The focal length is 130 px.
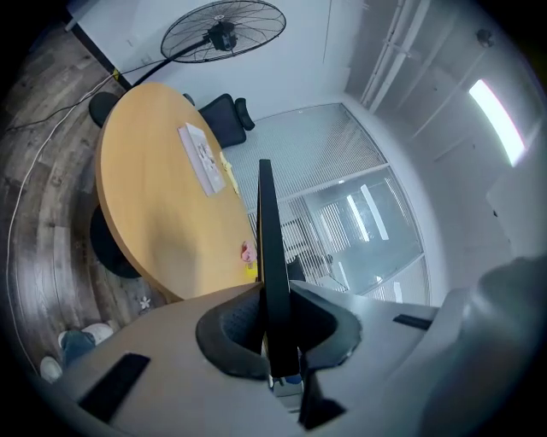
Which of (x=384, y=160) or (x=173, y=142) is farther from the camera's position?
(x=384, y=160)

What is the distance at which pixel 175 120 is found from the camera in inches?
12.41

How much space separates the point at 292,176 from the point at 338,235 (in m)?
0.69

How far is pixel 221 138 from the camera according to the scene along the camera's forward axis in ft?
3.65

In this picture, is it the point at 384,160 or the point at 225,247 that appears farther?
the point at 384,160

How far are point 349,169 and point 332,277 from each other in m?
1.05

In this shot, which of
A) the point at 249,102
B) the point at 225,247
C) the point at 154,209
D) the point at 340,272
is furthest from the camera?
the point at 249,102

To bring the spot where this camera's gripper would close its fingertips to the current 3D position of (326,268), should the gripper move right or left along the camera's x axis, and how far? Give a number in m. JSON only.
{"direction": "right", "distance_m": 0.450}

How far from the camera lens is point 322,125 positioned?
4.166ft

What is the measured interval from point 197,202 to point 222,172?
0.43 meters

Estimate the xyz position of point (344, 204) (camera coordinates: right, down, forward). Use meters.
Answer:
(0.653, -0.126, 1.115)

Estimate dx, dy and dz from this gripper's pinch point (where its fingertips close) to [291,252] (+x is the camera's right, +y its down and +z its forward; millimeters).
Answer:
(145, 244, 971)

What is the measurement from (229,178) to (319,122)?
50.78 inches

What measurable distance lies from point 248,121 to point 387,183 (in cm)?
162.7

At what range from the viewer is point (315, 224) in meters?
1.11

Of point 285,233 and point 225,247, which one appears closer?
point 225,247

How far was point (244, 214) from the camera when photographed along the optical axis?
94.7 cm

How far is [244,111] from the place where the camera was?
1075 mm

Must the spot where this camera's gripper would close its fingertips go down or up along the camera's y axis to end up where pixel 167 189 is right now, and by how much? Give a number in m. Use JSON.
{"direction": "up", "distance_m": 0.117}

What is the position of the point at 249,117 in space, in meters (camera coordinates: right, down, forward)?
(-0.262, -1.061, 1.142)

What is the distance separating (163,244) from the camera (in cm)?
19.3

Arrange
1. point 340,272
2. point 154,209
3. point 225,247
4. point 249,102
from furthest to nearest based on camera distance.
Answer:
1. point 249,102
2. point 340,272
3. point 225,247
4. point 154,209

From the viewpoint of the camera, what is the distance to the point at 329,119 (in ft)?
4.21

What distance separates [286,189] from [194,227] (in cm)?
94.6

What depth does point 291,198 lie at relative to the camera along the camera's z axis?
1.15 metres

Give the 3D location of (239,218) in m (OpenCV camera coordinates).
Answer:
(-0.213, 0.007, 0.784)

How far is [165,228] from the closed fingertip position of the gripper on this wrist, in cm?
24.6
